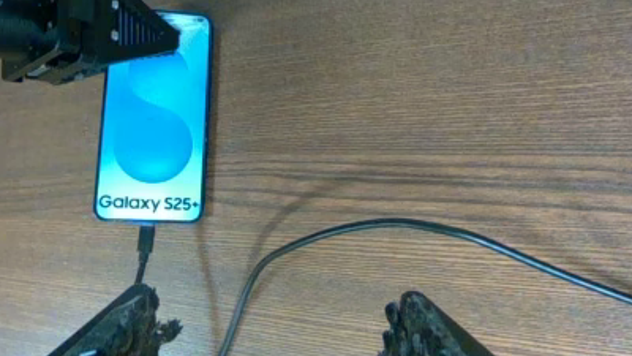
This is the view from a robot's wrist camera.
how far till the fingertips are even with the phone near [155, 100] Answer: For the fingertips to be even with the phone near [155, 100], the arm must advance 27.4 cm.
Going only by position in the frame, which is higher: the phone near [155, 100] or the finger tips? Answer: In the frame, the phone near [155, 100] appears higher than the finger tips.
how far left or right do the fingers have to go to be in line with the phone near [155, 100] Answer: Lining my fingers up with the phone near [155, 100] takes a sideways move of 9.2 cm to the left.
